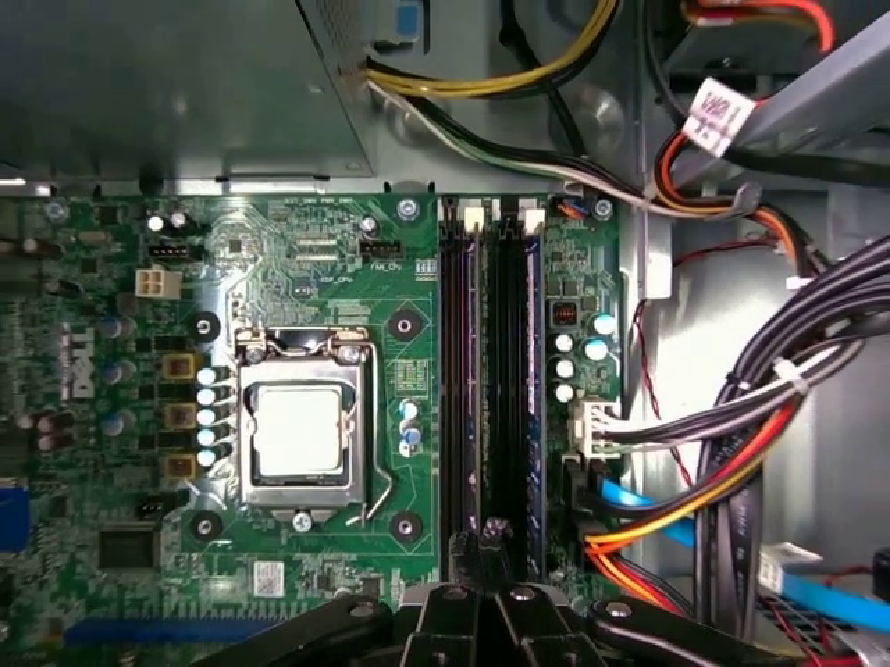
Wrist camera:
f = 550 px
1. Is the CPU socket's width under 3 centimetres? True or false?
False.
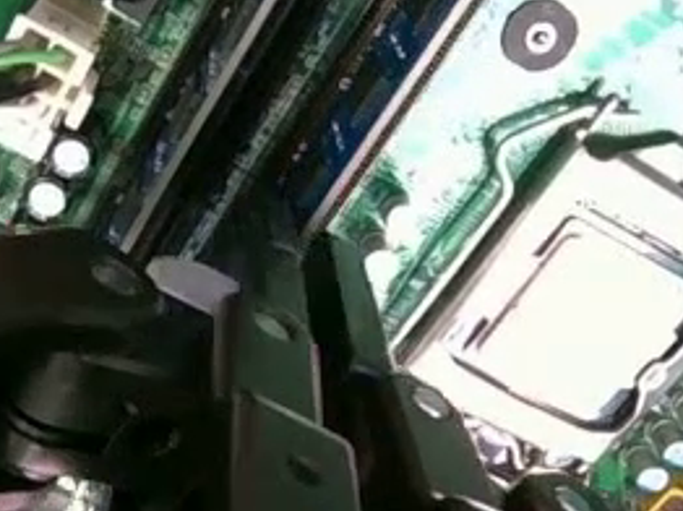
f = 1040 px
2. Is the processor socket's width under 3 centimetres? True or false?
False.
